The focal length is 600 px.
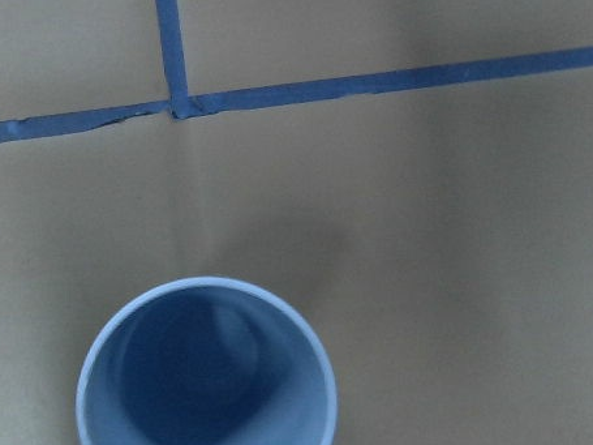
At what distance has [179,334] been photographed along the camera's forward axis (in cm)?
27.8

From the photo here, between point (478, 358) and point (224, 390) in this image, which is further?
point (478, 358)

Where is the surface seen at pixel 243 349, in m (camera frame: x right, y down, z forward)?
(-0.025, 0.060, 0.282)

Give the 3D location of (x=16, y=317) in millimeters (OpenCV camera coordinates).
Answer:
(-130, 44, 271)

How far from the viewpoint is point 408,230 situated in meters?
0.30

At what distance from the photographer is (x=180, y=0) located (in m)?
0.29

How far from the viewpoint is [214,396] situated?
280 mm

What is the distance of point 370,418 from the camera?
0.957ft

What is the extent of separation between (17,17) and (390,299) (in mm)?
222

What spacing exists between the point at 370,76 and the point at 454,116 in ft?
0.15

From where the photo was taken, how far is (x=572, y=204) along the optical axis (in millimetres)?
312

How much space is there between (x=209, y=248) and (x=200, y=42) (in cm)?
9.9

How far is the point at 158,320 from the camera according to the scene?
0.28 metres

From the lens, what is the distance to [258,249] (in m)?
0.29

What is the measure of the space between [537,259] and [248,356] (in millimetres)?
151

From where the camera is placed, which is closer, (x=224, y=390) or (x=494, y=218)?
(x=224, y=390)

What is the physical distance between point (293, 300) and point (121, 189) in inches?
3.84

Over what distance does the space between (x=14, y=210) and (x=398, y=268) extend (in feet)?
0.60

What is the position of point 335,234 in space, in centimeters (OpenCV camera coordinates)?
(1.9, 0.6, 29.4)

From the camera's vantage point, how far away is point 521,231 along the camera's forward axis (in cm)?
30.7
